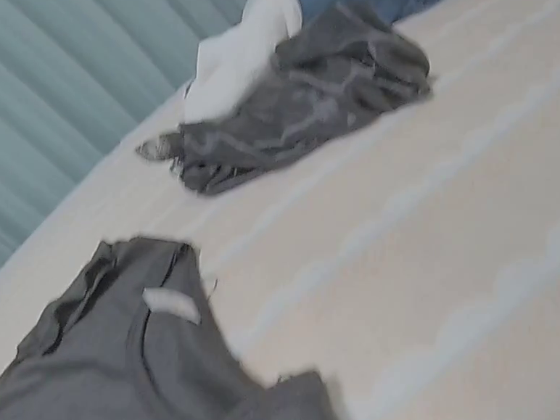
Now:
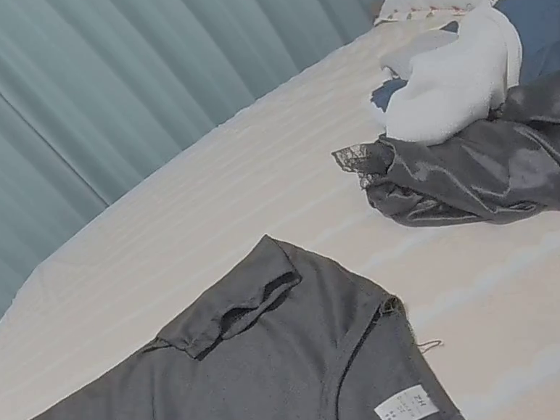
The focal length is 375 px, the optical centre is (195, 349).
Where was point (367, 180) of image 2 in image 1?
[177, 167]
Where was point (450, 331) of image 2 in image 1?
[229, 271]
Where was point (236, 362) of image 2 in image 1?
[70, 354]
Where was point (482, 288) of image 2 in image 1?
[260, 227]
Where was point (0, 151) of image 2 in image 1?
out of view
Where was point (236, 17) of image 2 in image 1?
[112, 51]
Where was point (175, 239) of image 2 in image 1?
[52, 264]
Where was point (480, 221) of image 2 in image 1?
[268, 171]
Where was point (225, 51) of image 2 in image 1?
[107, 85]
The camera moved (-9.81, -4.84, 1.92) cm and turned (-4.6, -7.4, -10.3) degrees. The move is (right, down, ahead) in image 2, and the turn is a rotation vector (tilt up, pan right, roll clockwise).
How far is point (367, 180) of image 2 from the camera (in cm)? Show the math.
Match in image 1: (177, 167)
Lens distortion: too large to triangulate
Estimated depth: about 31.2 cm
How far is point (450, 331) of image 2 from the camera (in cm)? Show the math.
Match in image 1: (229, 271)
Lens distortion: too large to triangulate
Estimated depth: about 20.7 cm
